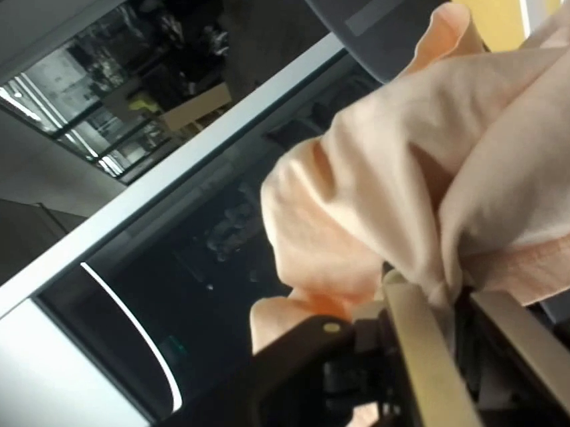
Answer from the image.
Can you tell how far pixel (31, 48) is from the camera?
Roughly 462 cm
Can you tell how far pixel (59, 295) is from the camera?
Roughly 258 cm
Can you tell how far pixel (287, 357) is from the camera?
Roughly 10 cm
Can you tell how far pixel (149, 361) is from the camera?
Roughly 272 cm
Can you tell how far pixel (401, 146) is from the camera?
Roughly 14 cm
